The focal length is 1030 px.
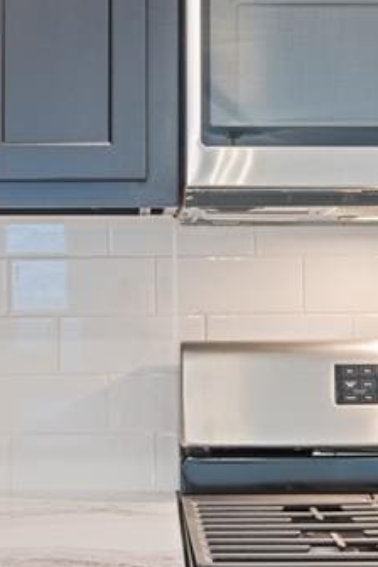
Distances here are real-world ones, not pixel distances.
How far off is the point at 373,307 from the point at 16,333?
0.64 m

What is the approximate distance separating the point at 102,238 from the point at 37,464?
42 cm

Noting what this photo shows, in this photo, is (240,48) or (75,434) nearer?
(240,48)

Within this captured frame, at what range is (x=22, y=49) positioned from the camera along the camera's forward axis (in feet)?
4.97

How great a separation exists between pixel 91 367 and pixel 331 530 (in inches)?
21.5

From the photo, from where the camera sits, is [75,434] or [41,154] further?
[75,434]

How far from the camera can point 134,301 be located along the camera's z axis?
6.04 ft

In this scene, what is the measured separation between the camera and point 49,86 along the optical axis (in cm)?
152

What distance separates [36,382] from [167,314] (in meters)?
0.27

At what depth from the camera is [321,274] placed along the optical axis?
6.07ft

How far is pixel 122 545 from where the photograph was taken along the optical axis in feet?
4.67

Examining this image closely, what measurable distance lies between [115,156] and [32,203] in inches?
5.6

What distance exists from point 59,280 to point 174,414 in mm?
316

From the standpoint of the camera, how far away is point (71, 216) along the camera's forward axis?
5.87 ft

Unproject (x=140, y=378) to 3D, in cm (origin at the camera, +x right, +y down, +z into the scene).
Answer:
(-9, 17, 184)

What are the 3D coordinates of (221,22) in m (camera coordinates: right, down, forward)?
(0.05, -0.38, 1.49)

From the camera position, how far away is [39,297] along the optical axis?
183 centimetres

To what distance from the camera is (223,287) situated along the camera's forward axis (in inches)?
72.6

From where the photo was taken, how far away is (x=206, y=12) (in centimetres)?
149

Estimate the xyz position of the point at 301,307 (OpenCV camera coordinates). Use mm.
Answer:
(199, 44, 1848)

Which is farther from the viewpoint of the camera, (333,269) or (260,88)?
(333,269)
